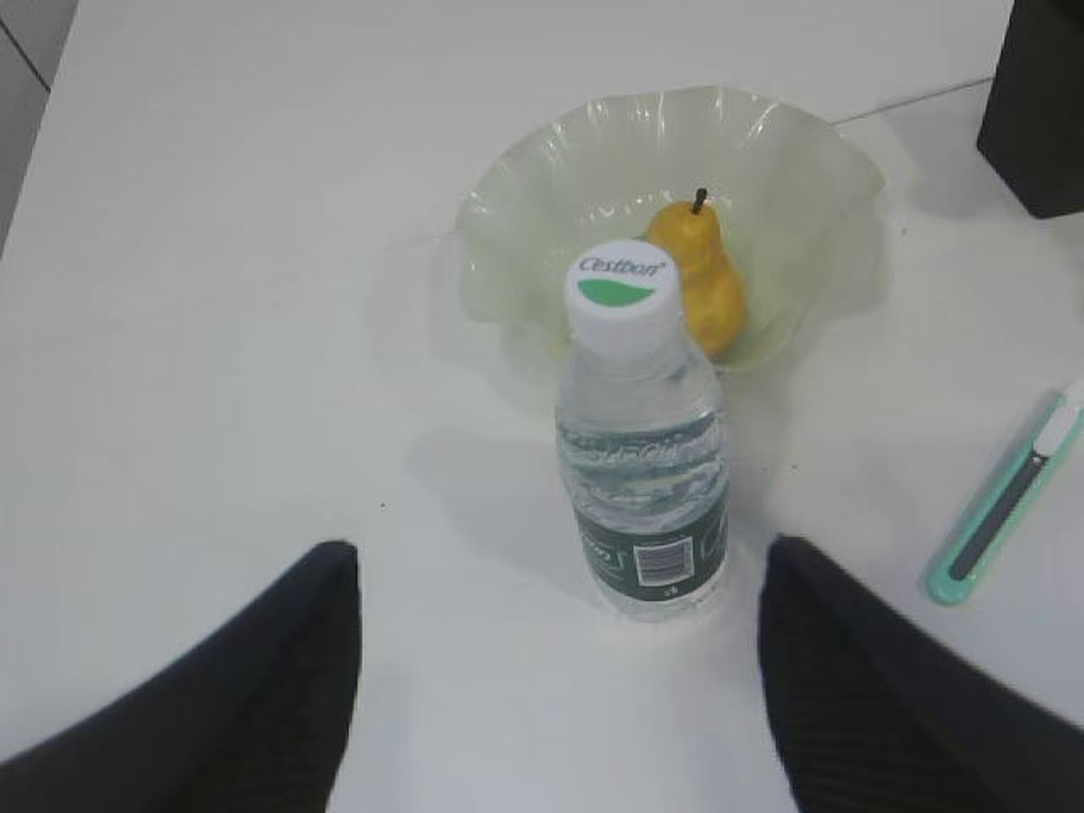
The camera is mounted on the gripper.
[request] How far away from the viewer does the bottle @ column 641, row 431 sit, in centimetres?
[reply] I'd estimate 25.3 cm.
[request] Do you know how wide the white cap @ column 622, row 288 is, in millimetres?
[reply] About 30 mm.
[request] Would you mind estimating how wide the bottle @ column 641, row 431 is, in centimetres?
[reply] Best guess: 5.5 cm.
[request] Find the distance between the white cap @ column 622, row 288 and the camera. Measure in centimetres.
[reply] Its depth is about 22.6 cm.
